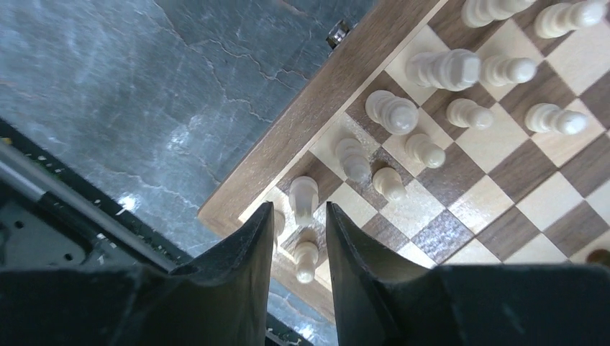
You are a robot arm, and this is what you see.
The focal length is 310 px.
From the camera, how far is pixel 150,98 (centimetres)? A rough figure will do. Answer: 20 cm from the camera.
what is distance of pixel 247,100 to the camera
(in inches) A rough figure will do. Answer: Roughly 8 in.
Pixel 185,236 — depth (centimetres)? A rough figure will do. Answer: Roughly 23 cm.
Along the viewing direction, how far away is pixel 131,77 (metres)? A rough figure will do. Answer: Depth: 0.20 m.
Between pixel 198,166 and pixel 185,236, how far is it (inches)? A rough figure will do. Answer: I'd say 2 in.
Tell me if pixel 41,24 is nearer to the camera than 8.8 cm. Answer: No
